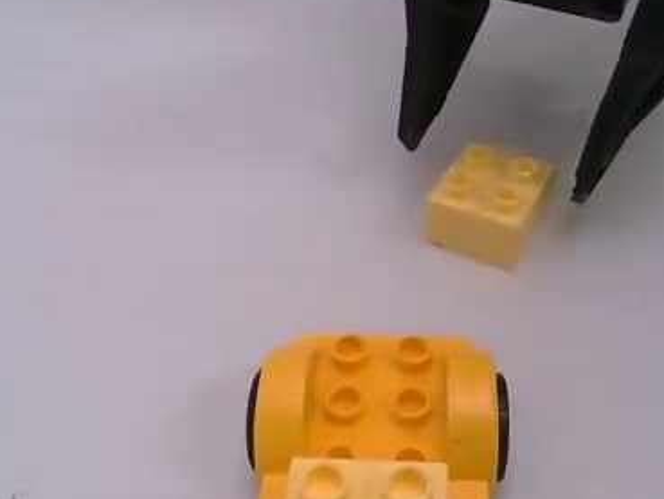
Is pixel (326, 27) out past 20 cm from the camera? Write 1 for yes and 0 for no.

1

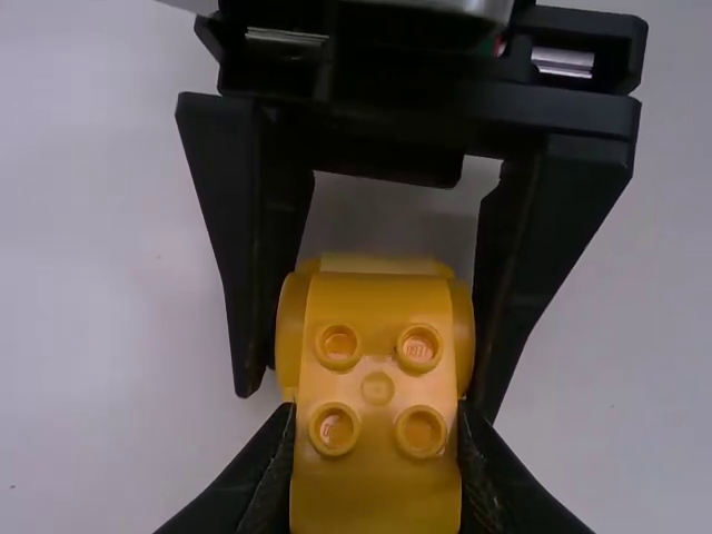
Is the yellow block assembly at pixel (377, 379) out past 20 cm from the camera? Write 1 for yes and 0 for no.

0

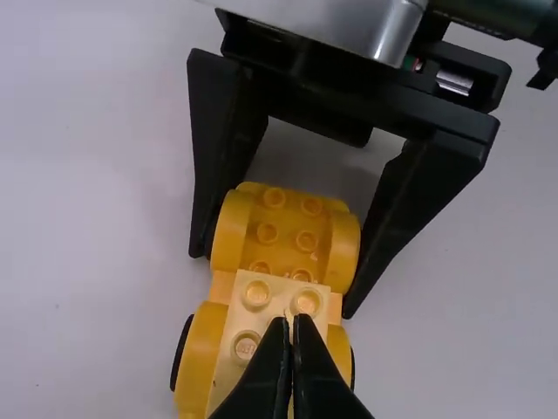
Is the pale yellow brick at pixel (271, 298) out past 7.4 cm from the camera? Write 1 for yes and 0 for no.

1

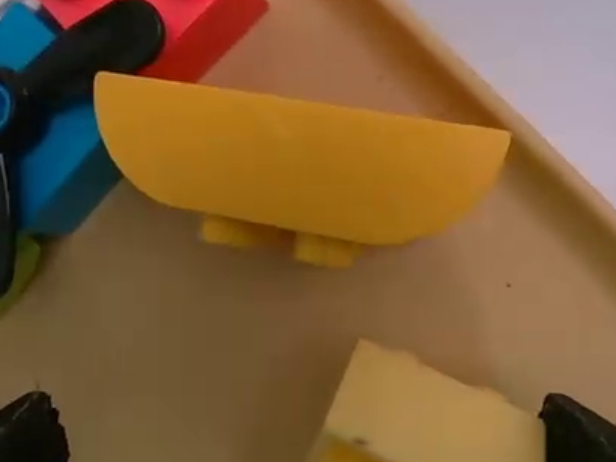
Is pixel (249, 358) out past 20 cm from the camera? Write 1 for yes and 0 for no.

0

